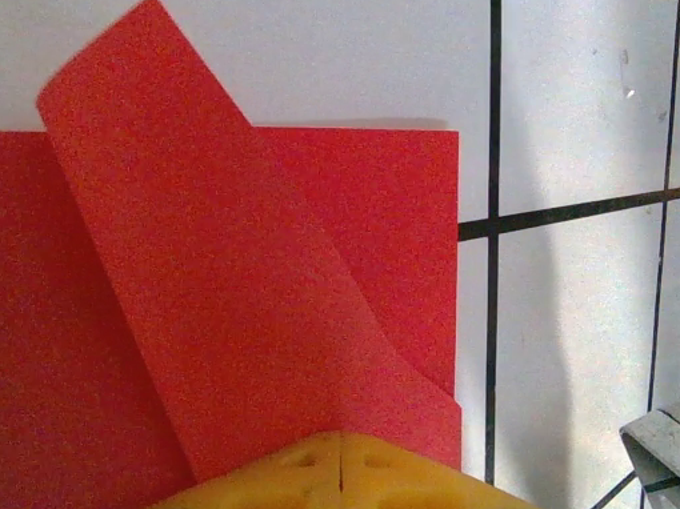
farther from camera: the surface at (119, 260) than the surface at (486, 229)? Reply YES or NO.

NO

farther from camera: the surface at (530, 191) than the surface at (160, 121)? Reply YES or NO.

YES

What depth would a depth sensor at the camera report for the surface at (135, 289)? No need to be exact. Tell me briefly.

Maybe 65 millimetres.

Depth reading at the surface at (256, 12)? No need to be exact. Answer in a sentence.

It's about 76 millimetres away.

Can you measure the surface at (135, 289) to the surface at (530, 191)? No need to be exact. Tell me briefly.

Around 96 millimetres.

